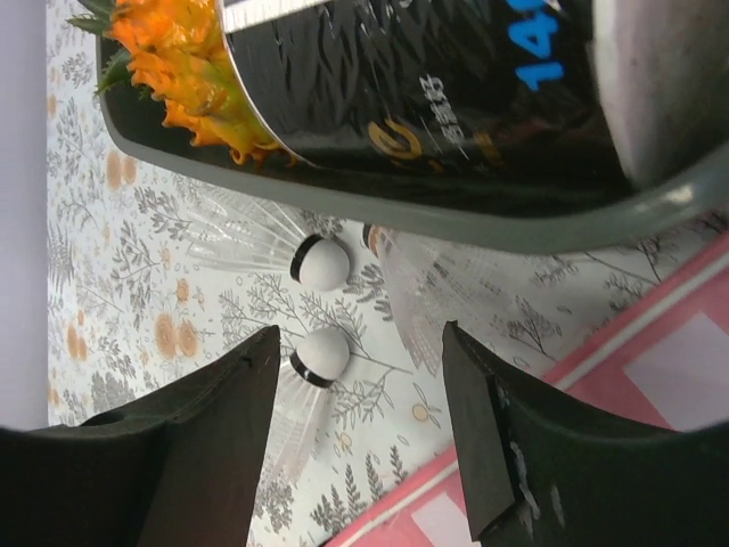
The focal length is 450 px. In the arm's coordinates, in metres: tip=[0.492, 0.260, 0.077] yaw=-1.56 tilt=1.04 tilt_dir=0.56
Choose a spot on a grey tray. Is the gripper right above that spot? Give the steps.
Grey tray: pixel (478, 228)
Spot straight below the gripper: (453, 318)
Offset right in the picture ≈ 0.045 m
Offset up in the picture ≈ 0.034 m
Picture right, in the arm's axes = (cos(yaw), sin(yaw)) = (cos(-1.56), sin(-1.56)) = (0.011, -1.000)
Picture up, in the arm's axes = (-sin(yaw), cos(yaw)) = (1.000, 0.011)
Move = offset right × picture right + offset up × picture up = 0.045 × (0.011, -1.000) + 0.034 × (1.000, 0.011) = (0.034, -0.045) m
Target = tip + move = (0.492, 0.260) + (0.034, -0.045) = (0.526, 0.215) m
Distance to move = √(0.034² + (-0.045)²) = 0.056 m
Lined up (within 0.02 m)? 0.056 ≥ 0.02, so no
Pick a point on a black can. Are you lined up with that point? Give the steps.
Black can: pixel (399, 80)
Spot straight below the gripper: (453, 318)
Offset right in the picture ≈ 0.041 m, ignoring height (the point only appears left of the landing spot because of the viewpoint)
Offset up in the picture ≈ 0.065 m
Picture right, in the arm's axes = (cos(yaw), sin(yaw)) = (cos(-1.56), sin(-1.56)) = (0.011, -1.000)
Picture up, in the arm's axes = (-sin(yaw), cos(yaw)) = (1.000, 0.011)
Move = offset right × picture right + offset up × picture up = 0.041 × (0.011, -1.000) + 0.065 × (1.000, 0.011) = (0.065, -0.040) m
Target = tip + move = (0.492, 0.260) + (0.065, -0.040) = (0.557, 0.220) m
Distance to move = √(0.065² + (-0.040)²) = 0.076 m
Lined up (within 0.02 m)? 0.076 ≥ 0.02, so no
